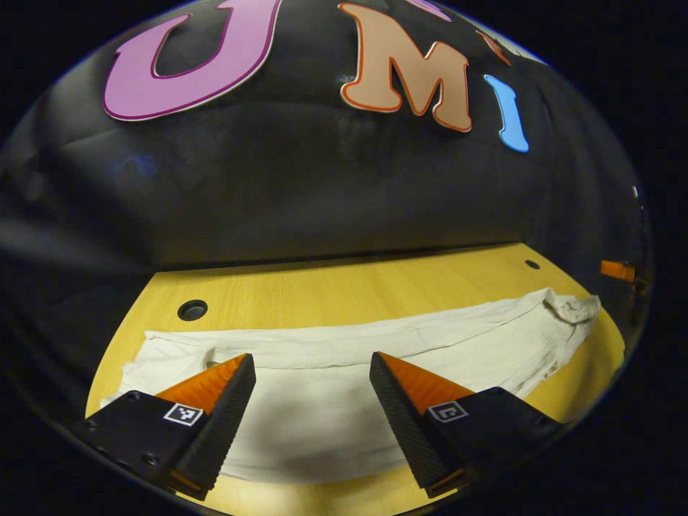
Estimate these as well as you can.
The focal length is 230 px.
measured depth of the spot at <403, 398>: 8.8 cm.
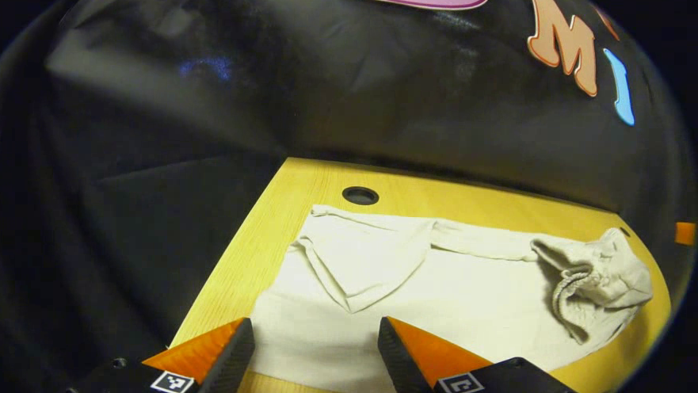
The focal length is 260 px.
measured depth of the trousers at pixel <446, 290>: 22.1 cm.
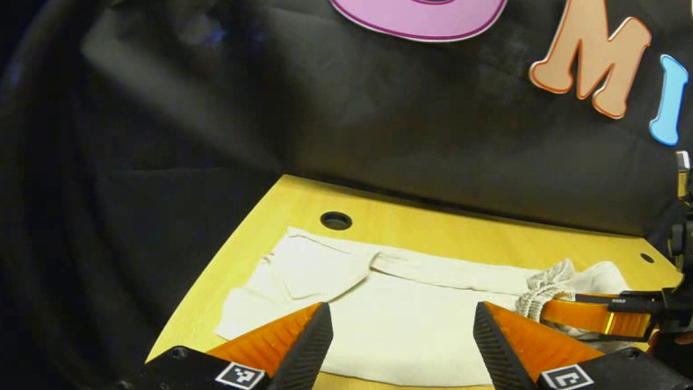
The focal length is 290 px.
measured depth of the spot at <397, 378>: 24.1 cm.
